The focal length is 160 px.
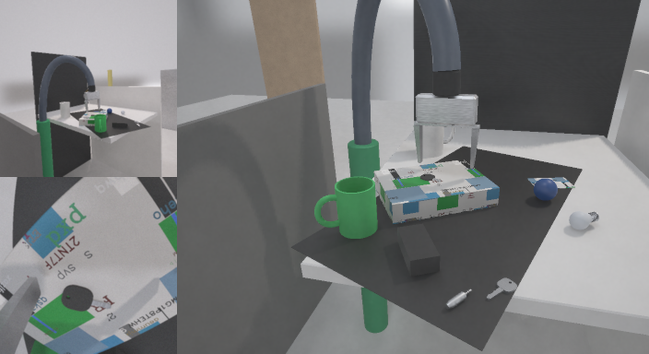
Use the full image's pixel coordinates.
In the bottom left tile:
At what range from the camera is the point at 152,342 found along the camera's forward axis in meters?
0.238

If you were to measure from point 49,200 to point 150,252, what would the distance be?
4.06 inches

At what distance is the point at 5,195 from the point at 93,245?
4.36 inches

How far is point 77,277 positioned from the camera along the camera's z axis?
0.444 ft

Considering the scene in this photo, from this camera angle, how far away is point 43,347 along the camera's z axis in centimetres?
23.1

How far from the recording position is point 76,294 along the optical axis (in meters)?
0.141

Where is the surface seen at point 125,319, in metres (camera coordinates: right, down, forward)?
(0.036, 0.054, 0.156)

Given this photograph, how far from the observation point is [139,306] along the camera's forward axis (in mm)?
146

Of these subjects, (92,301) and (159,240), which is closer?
(159,240)

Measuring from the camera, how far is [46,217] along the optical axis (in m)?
0.113

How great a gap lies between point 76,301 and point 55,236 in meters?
0.061

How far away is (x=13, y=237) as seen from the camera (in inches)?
6.56

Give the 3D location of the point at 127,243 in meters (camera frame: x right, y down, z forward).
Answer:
(0.029, -0.016, 0.117)

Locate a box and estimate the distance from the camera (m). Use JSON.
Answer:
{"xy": [106, 257], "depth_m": 0.124}

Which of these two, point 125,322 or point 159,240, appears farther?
point 125,322

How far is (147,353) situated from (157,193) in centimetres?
27.0

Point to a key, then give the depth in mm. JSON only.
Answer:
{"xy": [80, 299], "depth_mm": 143}

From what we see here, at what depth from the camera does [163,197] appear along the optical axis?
9.7 centimetres
